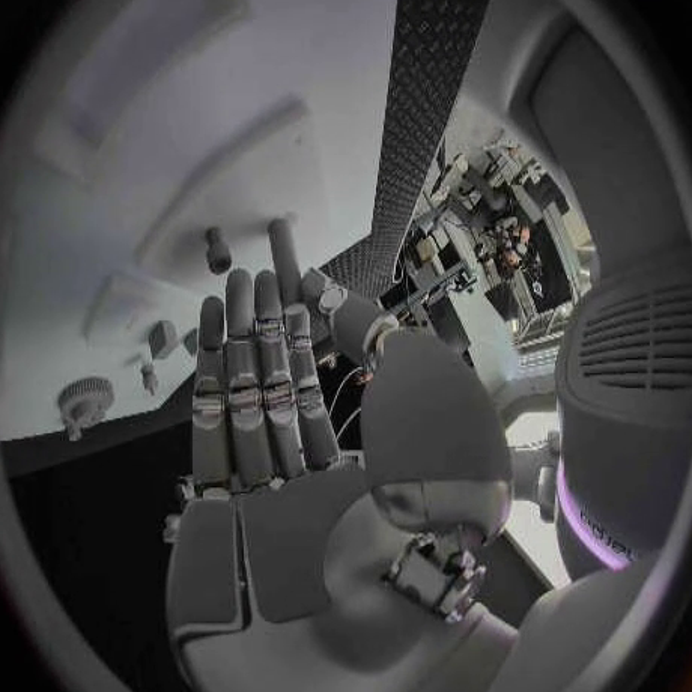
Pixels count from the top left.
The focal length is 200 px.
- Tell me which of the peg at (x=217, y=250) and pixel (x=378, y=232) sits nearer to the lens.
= peg at (x=217, y=250)
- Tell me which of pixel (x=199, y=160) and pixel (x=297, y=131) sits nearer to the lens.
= pixel (x=199, y=160)
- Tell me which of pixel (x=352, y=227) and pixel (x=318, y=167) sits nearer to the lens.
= pixel (x=318, y=167)
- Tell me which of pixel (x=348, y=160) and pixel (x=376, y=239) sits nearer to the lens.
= pixel (x=348, y=160)
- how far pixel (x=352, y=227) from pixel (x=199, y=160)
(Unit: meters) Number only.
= 0.164
